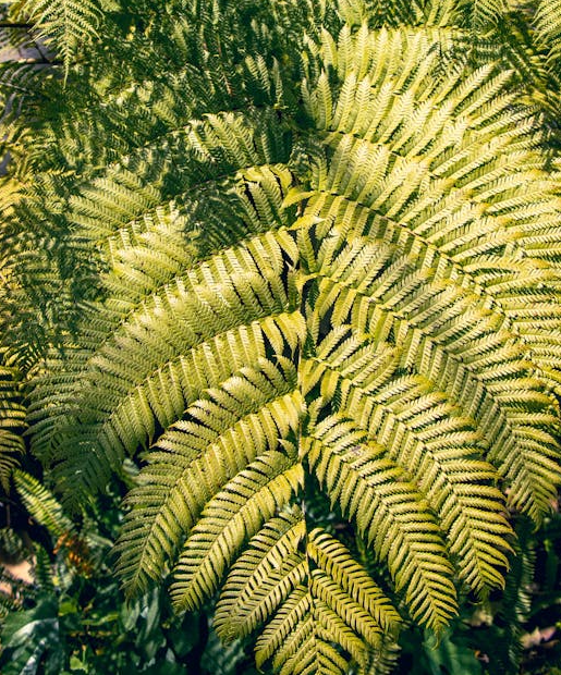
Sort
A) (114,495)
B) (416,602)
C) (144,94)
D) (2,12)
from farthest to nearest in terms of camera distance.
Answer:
1. (114,495)
2. (2,12)
3. (144,94)
4. (416,602)

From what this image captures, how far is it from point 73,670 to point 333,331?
144cm

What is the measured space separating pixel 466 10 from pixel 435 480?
3.34 ft

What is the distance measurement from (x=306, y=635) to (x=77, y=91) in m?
1.21

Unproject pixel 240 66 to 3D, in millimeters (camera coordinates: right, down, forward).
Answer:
(-90, -605, 1585)

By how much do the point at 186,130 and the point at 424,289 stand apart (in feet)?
2.01

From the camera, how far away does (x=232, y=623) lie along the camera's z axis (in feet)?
4.22

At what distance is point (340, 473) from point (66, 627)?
1.29 metres

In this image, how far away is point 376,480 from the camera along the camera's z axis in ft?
4.23

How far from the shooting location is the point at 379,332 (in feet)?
4.35

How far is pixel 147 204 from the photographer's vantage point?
1429 millimetres

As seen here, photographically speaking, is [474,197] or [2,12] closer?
[474,197]

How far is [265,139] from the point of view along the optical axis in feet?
4.93

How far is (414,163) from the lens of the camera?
54.2 inches

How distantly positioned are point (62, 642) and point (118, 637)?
0.16 meters

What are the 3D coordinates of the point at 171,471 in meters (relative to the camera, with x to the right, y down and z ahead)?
(-0.20, 0.24, 1.32)

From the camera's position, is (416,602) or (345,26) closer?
(416,602)

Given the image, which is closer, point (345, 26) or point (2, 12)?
point (345, 26)

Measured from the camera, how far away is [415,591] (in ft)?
4.22

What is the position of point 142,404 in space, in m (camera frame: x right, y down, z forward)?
(-0.25, 0.12, 1.34)

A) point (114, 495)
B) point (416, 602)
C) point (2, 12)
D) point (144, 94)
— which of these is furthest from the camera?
point (114, 495)

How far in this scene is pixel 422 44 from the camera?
1.52m

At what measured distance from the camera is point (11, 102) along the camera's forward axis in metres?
1.83
